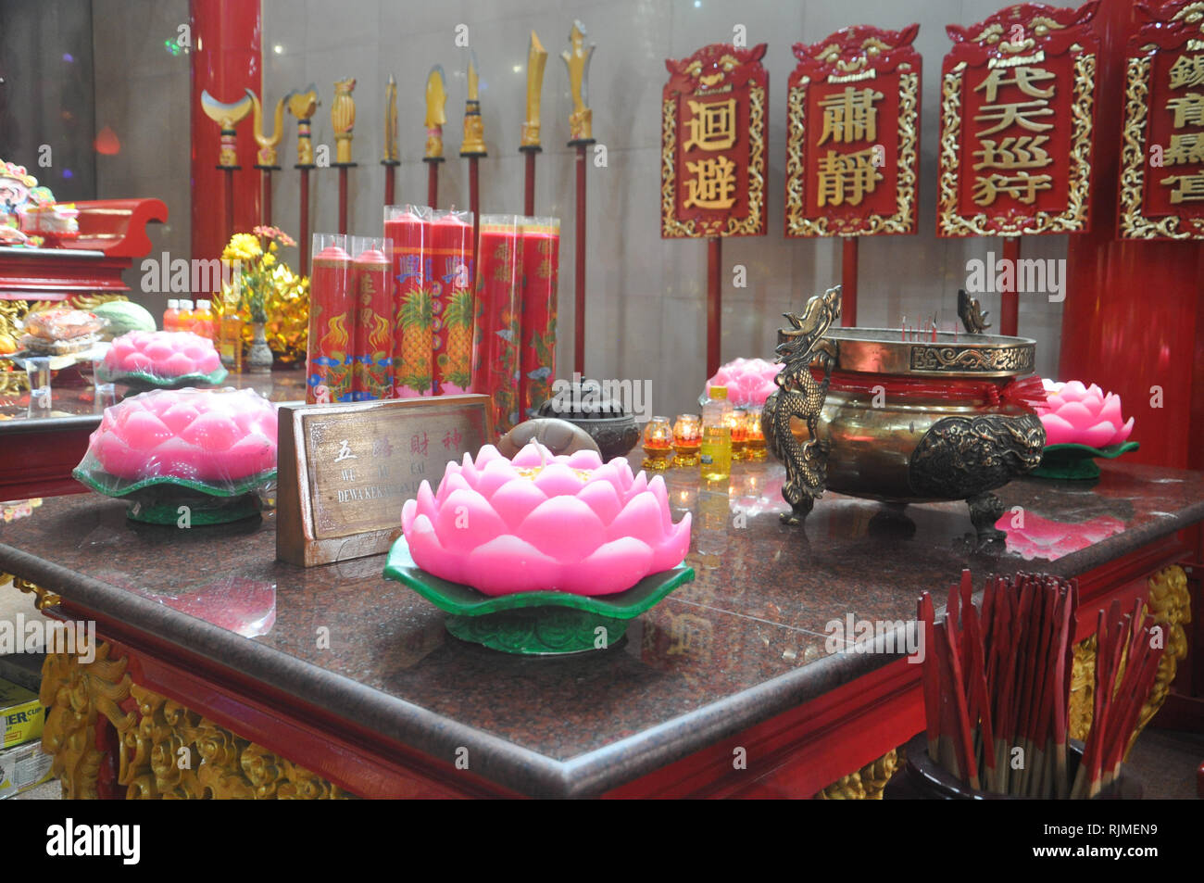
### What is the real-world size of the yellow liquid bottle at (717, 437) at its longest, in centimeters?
About 10.3 centimeters.

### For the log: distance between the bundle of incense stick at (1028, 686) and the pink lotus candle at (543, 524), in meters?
About 0.349 meters.

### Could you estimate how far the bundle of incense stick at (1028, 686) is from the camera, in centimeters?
About 105.5 centimeters.

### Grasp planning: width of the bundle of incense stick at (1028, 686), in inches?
About 5.9 inches.

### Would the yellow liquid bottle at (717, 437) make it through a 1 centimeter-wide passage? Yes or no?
No.

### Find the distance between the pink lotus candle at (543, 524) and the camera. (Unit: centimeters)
About 106.9 centimeters.

